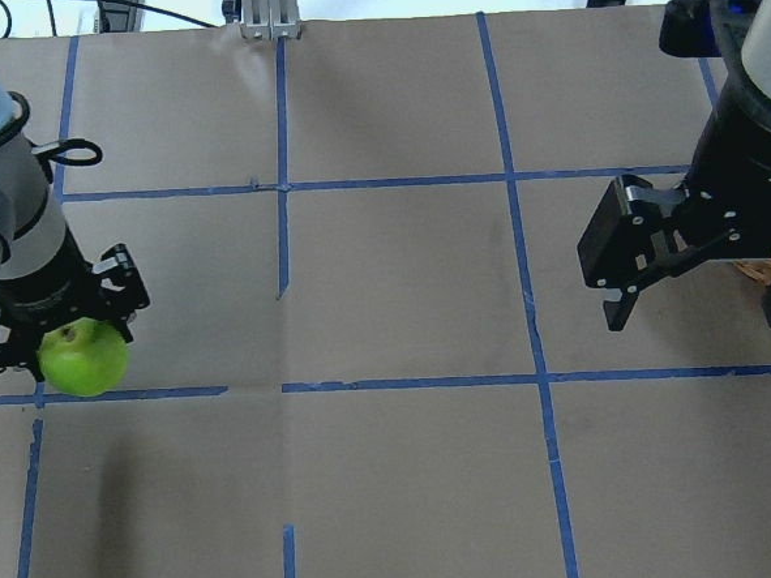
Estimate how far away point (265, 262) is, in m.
0.940
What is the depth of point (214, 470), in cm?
85.5
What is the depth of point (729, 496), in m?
0.817
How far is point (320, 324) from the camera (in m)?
0.909
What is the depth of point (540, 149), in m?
0.985
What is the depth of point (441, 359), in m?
0.886
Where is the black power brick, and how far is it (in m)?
(115, 17), 1.163 m
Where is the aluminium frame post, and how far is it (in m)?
(269, 4), 1.026 m
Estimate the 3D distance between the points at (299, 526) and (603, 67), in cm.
63.7
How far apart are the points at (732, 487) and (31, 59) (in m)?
0.892
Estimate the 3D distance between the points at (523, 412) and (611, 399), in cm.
8.4
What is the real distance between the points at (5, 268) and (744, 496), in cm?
66.0
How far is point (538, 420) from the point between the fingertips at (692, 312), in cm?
33.0
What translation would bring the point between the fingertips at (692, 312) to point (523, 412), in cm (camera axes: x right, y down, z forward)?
-0.7, 6.3, 32.5
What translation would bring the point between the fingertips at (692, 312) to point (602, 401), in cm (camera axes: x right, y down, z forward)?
6.7, 5.2, 32.5
